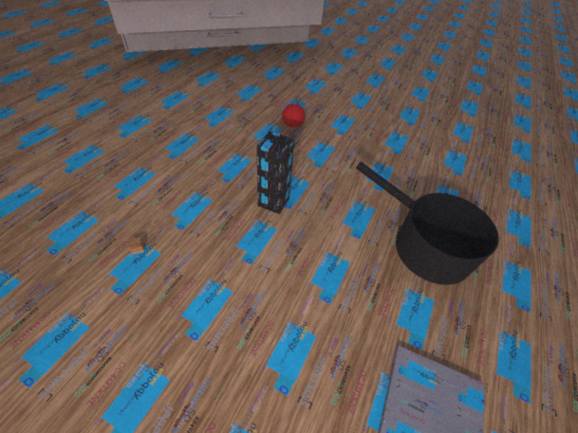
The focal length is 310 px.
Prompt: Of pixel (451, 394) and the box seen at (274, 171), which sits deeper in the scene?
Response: box seen at (274, 171)

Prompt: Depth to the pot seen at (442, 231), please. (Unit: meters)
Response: 0.859

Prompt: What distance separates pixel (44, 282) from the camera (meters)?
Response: 0.696

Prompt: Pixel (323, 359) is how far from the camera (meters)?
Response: 0.628

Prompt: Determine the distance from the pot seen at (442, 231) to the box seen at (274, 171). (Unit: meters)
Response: 0.489

